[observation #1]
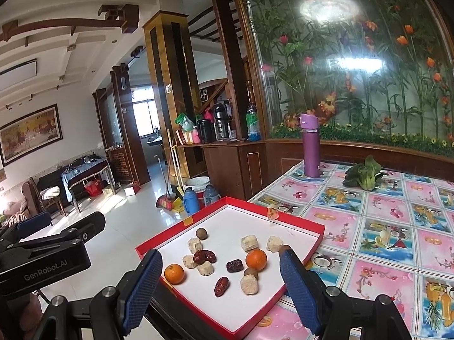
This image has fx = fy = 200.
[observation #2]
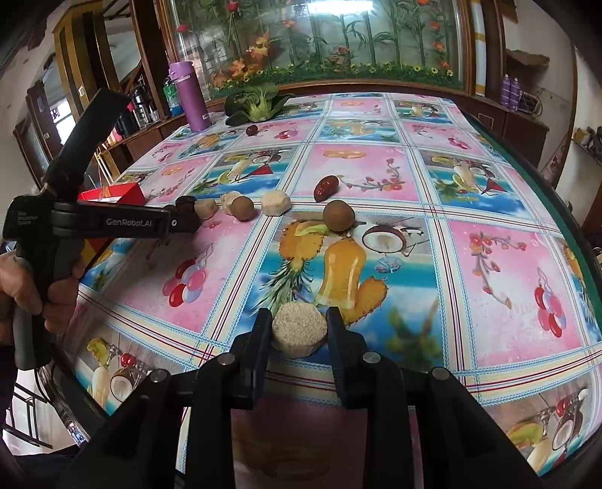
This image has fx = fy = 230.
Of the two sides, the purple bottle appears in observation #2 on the left.
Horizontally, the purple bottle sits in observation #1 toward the right.
